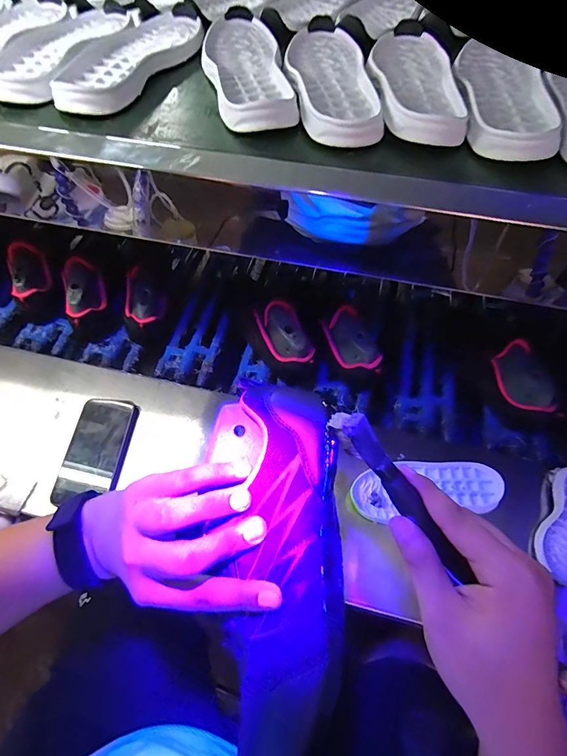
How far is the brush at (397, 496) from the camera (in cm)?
25.5
